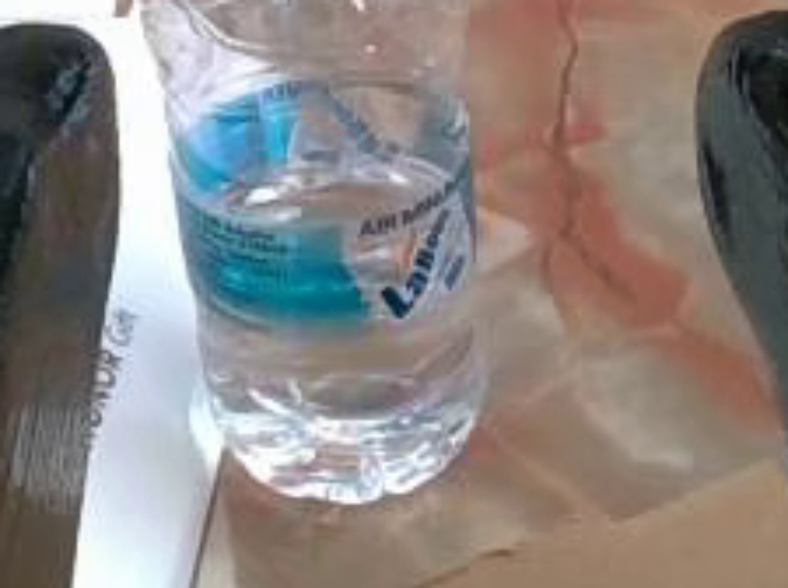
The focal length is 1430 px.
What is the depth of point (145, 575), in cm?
24.0
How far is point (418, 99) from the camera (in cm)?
23.1
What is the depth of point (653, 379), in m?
0.280
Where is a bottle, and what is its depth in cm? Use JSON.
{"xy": [320, 211], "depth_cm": 22.9}
